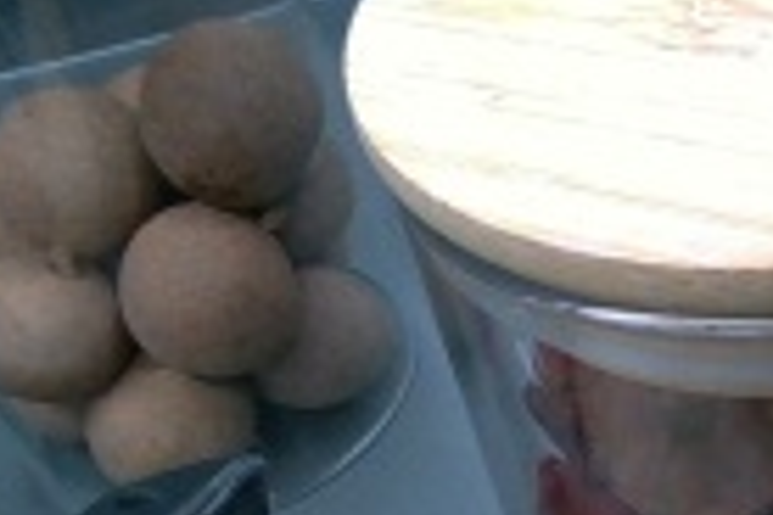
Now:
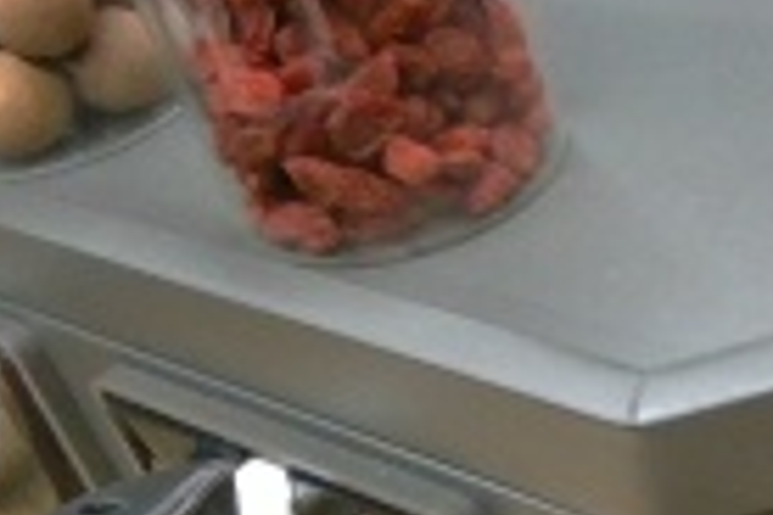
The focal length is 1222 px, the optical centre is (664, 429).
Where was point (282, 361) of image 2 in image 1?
out of view
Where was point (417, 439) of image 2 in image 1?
out of view
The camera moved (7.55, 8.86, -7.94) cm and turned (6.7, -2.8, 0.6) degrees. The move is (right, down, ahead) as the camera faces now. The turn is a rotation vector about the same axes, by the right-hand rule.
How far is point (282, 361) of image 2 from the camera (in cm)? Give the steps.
Match in image 1: out of view, so can't triangulate
Estimated depth ≈ 17.5 cm
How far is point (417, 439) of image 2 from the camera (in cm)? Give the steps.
Match in image 1: out of view, so can't triangulate
Estimated depth ≈ 16.8 cm
